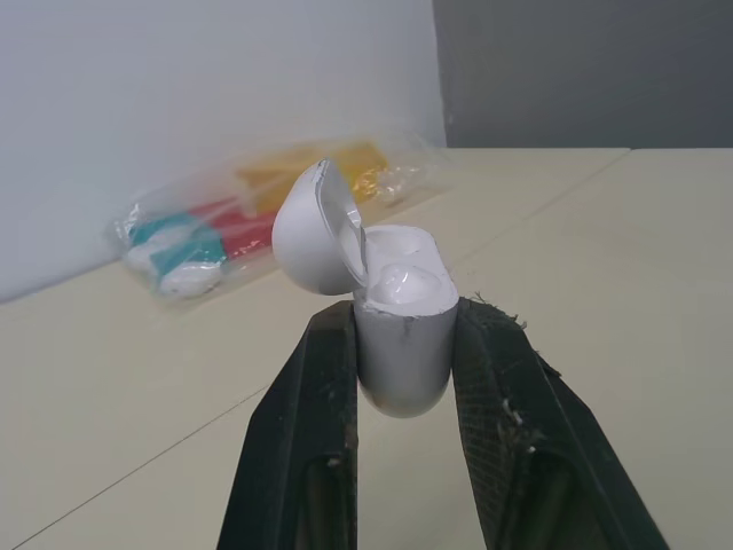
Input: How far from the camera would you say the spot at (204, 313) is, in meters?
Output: Close to 0.378 m.
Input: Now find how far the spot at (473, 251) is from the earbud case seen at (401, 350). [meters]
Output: About 0.319 m, straight-line.
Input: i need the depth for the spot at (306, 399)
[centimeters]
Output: Maybe 6.4 cm.
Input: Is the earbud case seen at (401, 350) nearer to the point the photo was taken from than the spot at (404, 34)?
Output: Yes.
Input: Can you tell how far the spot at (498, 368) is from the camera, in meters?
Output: About 0.067 m.
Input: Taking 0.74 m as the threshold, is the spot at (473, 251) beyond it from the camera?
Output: No.
